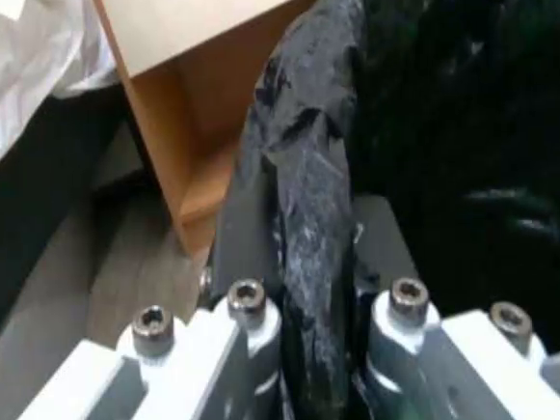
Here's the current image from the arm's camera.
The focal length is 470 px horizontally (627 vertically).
In this image, the depth of the point at (115, 158) is roughly 116.8 centimetres.
The estimated depth of the point at (141, 289) from the camera is 87.0 centimetres.
Between the point at (116, 76) and the point at (185, 63), the one more in the foreground is the point at (116, 76).
The point at (72, 93) appears at a camera distance of 72.8 centimetres.
